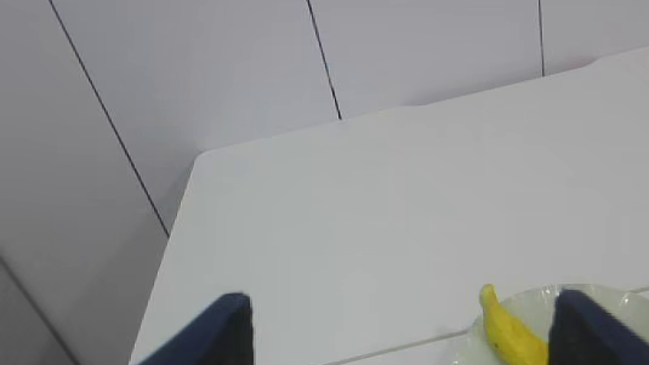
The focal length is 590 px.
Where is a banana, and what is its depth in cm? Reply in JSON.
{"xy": [518, 347], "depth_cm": 54.8}
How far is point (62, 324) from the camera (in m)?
1.346
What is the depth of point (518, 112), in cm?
104.3
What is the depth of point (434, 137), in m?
1.026
